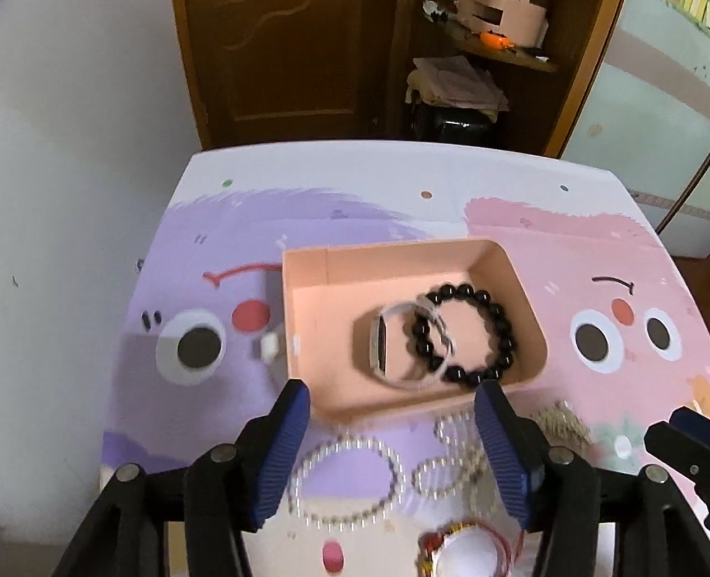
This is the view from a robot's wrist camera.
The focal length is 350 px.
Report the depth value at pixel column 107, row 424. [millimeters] 211
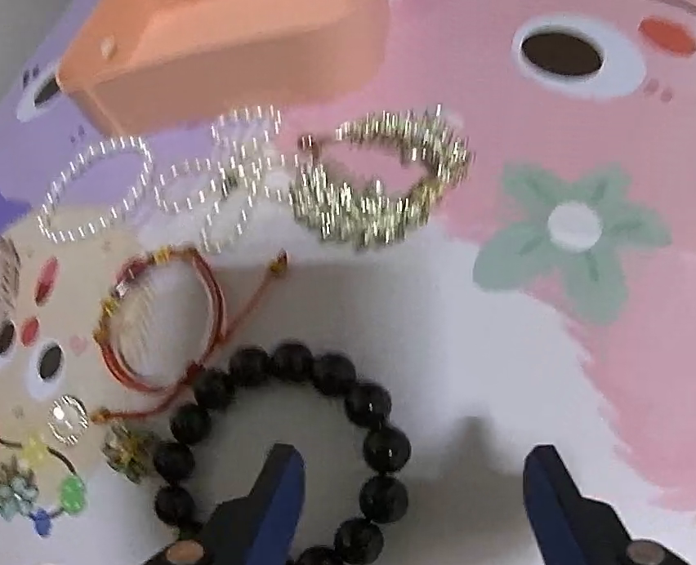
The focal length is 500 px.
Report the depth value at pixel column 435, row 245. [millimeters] 181
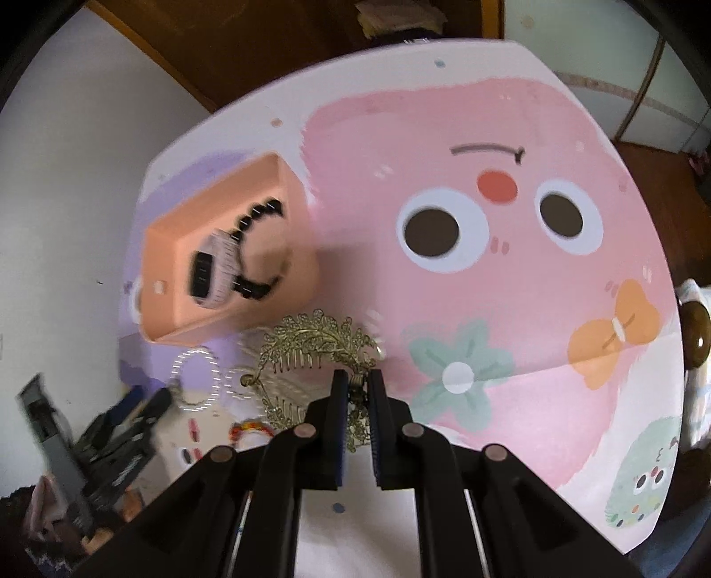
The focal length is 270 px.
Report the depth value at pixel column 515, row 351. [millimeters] 155
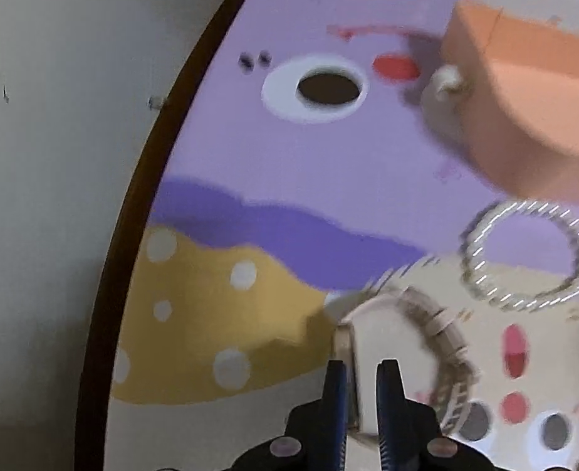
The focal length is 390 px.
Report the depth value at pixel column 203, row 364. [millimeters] 162
